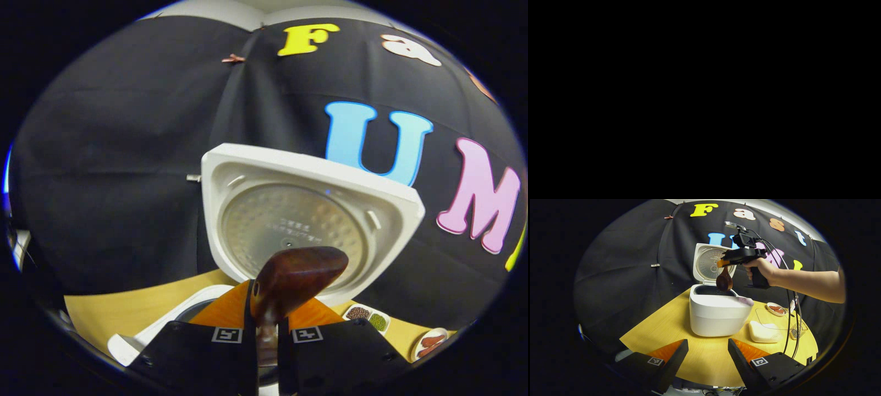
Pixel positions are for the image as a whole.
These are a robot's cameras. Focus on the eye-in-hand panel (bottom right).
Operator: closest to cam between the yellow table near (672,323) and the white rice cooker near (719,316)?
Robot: the white rice cooker
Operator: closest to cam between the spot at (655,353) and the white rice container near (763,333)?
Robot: the spot at (655,353)
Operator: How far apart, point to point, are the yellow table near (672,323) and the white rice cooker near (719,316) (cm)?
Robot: 23.8 cm
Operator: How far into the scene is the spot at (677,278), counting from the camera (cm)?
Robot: 89.9 cm
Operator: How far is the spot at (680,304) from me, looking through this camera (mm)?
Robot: 562 mm
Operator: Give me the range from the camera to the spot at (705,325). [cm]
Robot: 29.0 cm
